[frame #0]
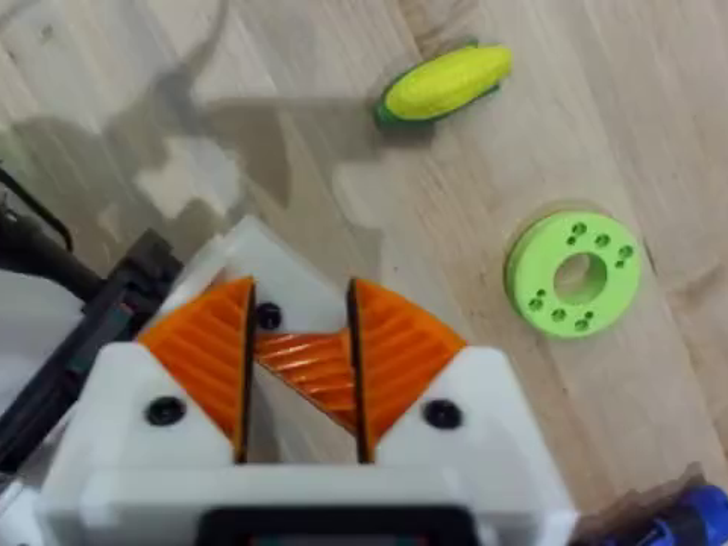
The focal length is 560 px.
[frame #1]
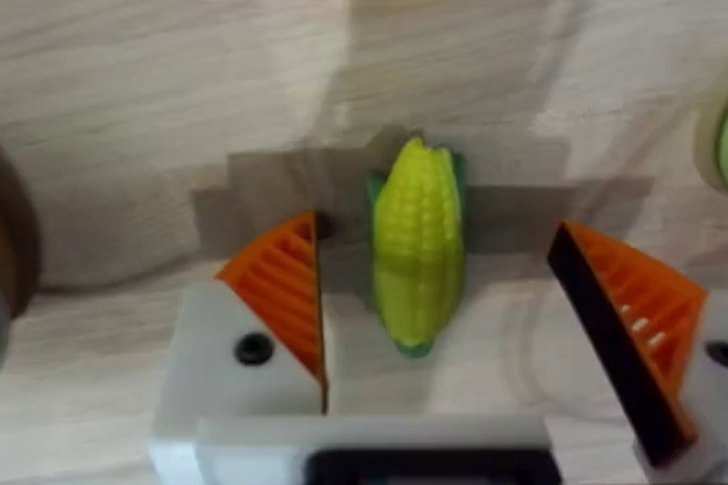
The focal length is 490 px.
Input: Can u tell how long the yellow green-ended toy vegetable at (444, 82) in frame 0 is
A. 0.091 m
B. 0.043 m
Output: A
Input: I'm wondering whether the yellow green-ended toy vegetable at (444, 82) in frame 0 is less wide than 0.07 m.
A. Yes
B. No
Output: A
